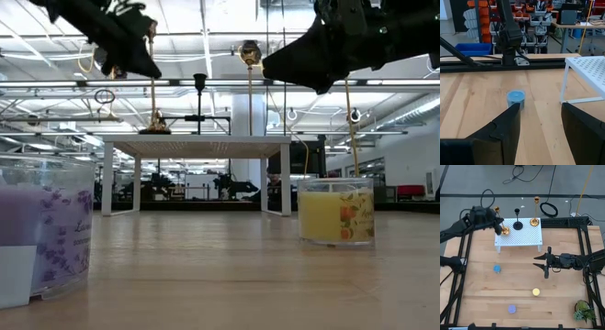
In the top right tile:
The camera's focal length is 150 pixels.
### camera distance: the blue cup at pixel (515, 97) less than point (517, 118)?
No.

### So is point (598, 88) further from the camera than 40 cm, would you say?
No.

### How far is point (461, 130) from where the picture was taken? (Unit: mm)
~335 mm.

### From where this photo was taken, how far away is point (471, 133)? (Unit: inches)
~13.0 in.

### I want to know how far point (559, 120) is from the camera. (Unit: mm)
~367 mm.

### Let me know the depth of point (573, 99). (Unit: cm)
~44.2 cm.

